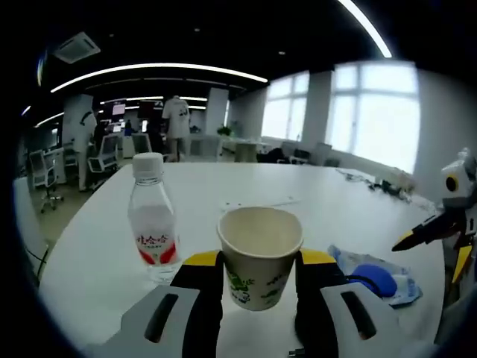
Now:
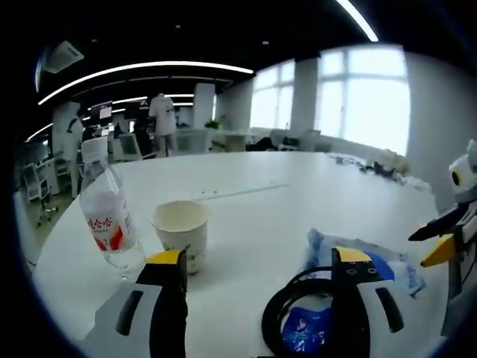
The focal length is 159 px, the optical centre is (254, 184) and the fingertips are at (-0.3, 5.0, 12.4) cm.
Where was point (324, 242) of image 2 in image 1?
[341, 256]
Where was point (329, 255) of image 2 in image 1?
[344, 267]
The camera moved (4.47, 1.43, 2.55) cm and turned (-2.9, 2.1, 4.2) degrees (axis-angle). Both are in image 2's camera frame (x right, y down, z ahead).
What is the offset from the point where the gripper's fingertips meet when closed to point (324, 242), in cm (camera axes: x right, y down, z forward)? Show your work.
Match in image 1: (341, 256)
Lens distortion: too large to triangulate
Estimated depth ≈ 22.7 cm
Right of the camera ≈ 11.3 cm
Down from the camera ≈ 9.4 cm
Offset = (right, down, depth) - fingertips = (11.3, 9.4, 22.7) - (-0.3, 5.0, 12.4) = (11.6, 4.4, 10.3) cm
Between the fingers? no
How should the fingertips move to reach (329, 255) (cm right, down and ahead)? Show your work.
Match in image 1: (344, 267)
Lens distortion: too large to triangulate
Estimated depth ≈ 20.4 cm
Right of the camera ≈ 11.2 cm
Down from the camera ≈ 10.8 cm
Offset = (right, down, depth) - fingertips = (11.2, 10.8, 20.4) - (-0.3, 5.0, 12.4) = (11.5, 5.8, 8.0) cm
Between the fingers? no
